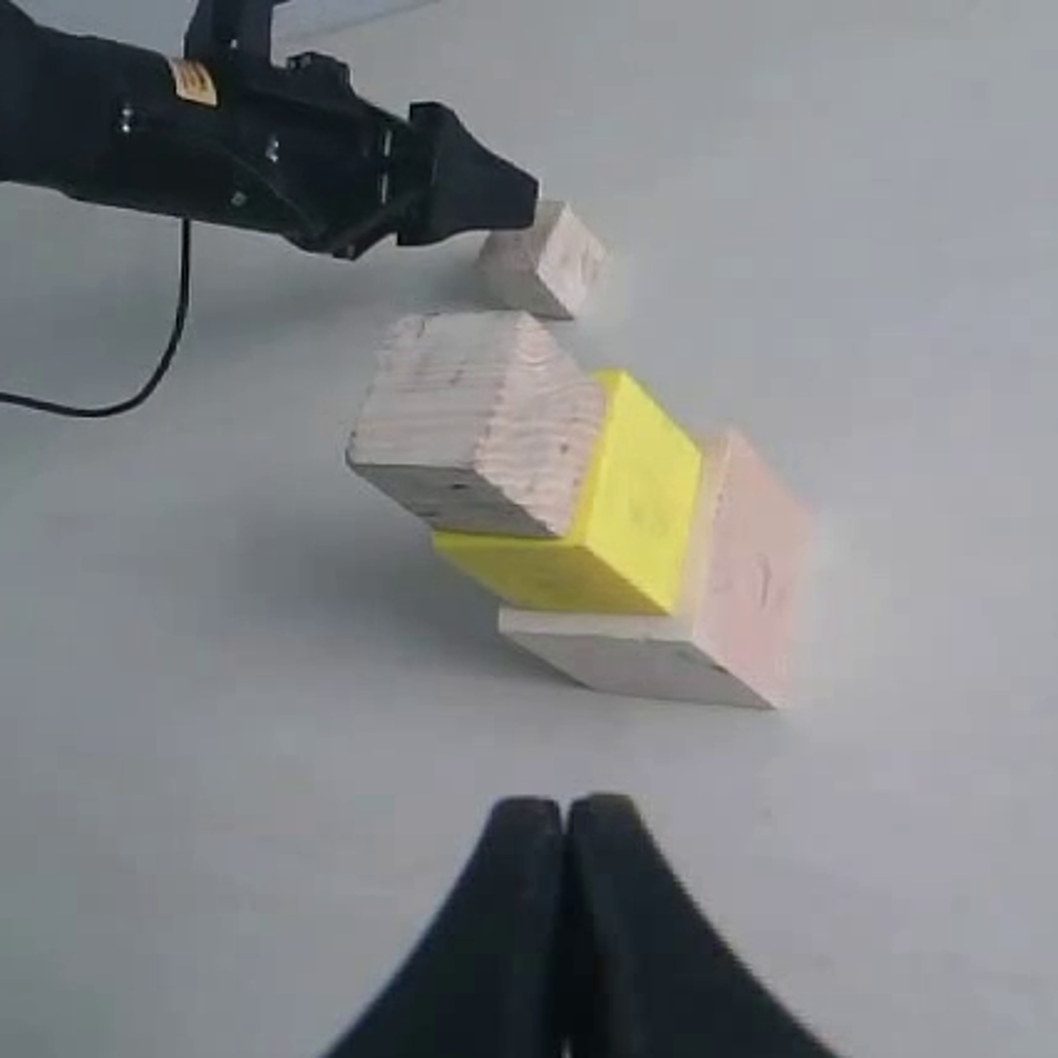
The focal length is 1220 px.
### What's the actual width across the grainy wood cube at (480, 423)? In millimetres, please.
about 66 millimetres

